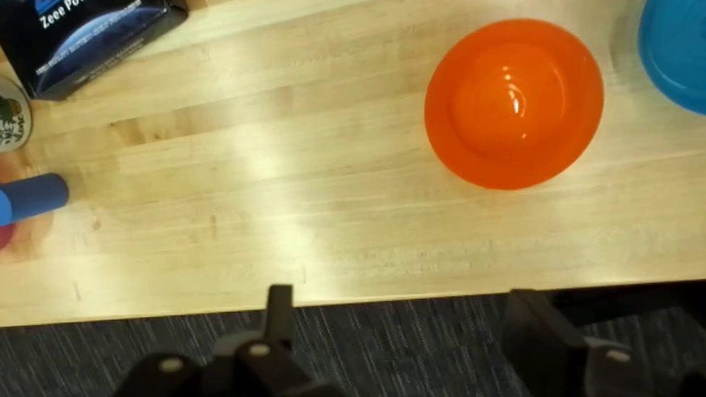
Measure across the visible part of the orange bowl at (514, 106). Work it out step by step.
True size ≈ 12.4 cm
Edge pixels: (425, 104), (603, 104)
Size in the image = 603 - 425 = 178 px
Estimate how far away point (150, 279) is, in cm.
57.3
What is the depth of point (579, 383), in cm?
12.1
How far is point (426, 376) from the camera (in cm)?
166.8
